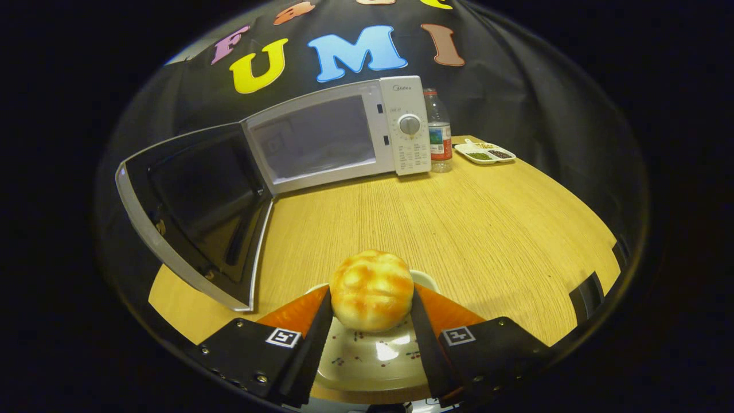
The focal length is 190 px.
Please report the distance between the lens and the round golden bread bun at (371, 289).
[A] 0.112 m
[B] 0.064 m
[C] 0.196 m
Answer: A
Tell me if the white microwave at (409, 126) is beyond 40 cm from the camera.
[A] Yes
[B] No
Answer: B
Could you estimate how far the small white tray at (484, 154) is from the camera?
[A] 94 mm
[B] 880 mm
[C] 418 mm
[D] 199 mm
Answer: C
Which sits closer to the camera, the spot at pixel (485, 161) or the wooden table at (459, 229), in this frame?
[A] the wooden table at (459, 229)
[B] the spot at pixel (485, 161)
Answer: A
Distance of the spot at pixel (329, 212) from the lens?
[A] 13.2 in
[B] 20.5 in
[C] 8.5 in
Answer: A
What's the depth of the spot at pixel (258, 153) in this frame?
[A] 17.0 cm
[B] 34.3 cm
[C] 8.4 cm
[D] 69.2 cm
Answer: B
